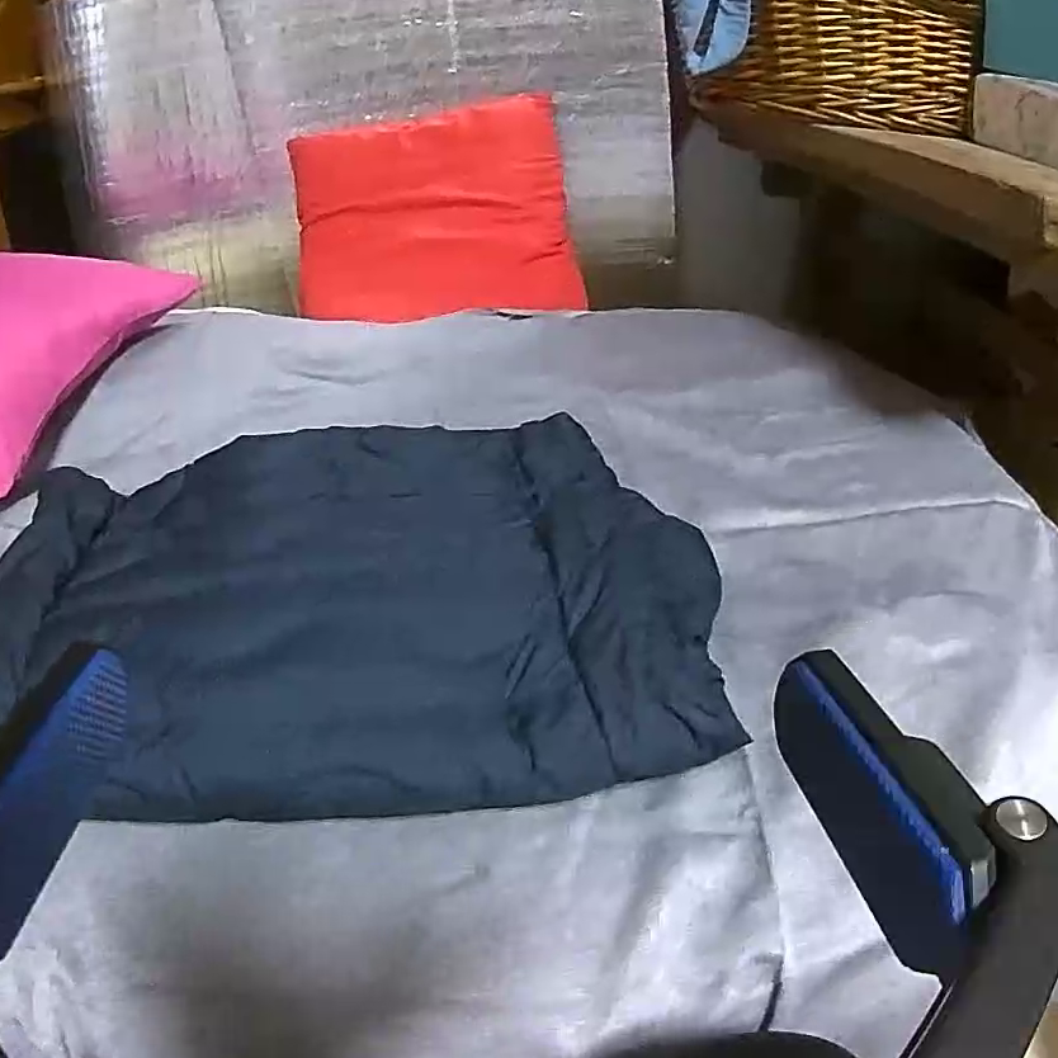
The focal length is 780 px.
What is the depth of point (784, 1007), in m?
0.240
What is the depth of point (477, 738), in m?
0.361
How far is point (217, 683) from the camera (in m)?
0.377
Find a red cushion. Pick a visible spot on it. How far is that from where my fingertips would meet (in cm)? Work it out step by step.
Where the fingertips would meet: at (451, 630), depth ≈ 12.9 cm
Red cushion: at (434, 215), depth ≈ 107.5 cm
Forward = object depth - fingertip depth = 107.5 - 12.9 = 94.6 cm
Right of the fingertips ≈ -1.5 cm
Down from the fingertips ≈ -32.0 cm
Distance = sqrt(forward^2 + right^2 + down^2) = sqrt(94.6^2 + (-1.5)^2 + (-32.0)^2) = 99.9 cm
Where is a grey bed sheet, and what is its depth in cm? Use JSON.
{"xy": [321, 993], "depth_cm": 27.4}
